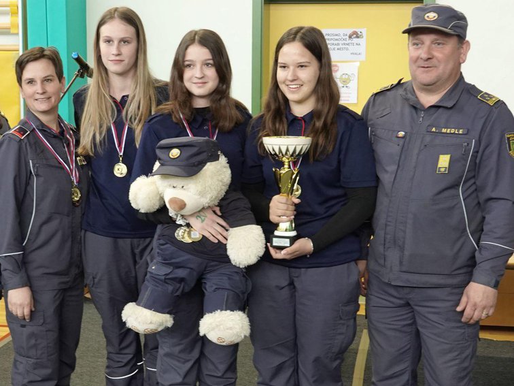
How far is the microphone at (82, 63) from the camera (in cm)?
282.8
